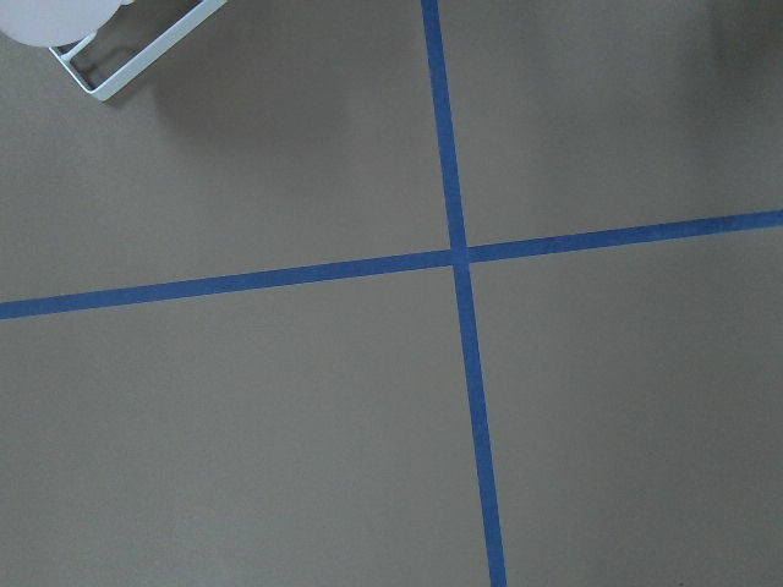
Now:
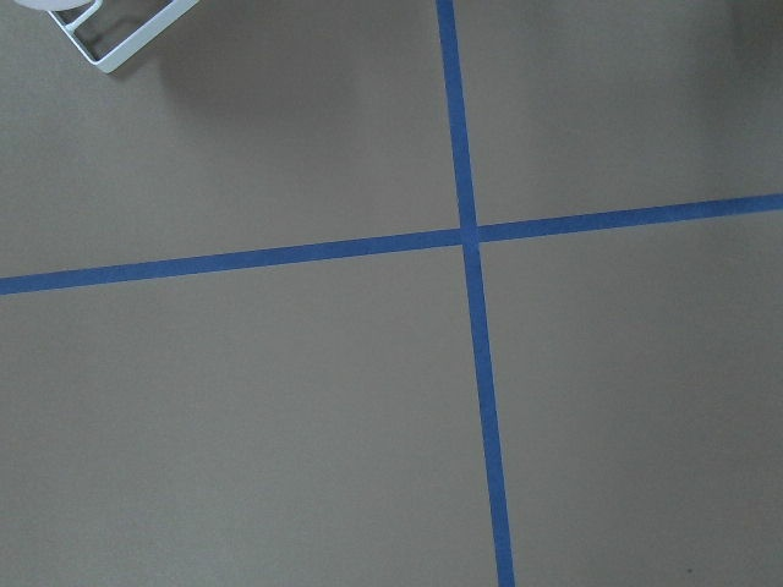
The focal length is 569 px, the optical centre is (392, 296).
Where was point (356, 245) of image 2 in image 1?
[348, 267]
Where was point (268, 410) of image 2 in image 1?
[263, 430]
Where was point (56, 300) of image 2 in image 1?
[55, 324]
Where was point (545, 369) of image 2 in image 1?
[536, 388]
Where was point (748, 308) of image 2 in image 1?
[737, 325]
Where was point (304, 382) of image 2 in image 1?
[298, 402]
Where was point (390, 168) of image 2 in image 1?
[381, 191]
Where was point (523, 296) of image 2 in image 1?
[513, 315]
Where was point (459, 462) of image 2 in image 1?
[452, 481]
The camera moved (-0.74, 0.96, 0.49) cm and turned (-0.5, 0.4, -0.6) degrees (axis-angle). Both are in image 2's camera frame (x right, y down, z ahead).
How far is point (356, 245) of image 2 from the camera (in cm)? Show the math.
Same point in image 1: (348, 267)
Lens distortion: small
With the camera's turn undone = (348, 267) rotated by (0.5, -0.4, 0.6) degrees = (344, 262)
Disparity in y = 262 - 245 = 17 px
Pixels from centre = 262 - 296 = -34 px
Depth = (focal length · move down - pixels from centre · move ahead) / disparity = (569 · 0.96 - (-34) · 0.49) / 17 = (546.24 - (-16.66)) / 17 = 562.9 / 17 = 33.1 cm
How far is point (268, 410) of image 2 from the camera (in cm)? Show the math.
Same point in image 1: (263, 430)
Lens distortion: small
With the camera's turn undone = (263, 430) rotated by (0.5, -0.4, 0.6) degrees = (258, 424)
Disparity in y = 424 - 410 = 14 px
Pixels from centre = 424 - 296 = 128 px
Depth = (focal length · move down - pixels from centre · move ahead) / disparity = (569 · 0.96 - 128 · 0.49) / 14 = (546.24 - 62.72) / 14 = 483.52 / 14 = 34.5 cm
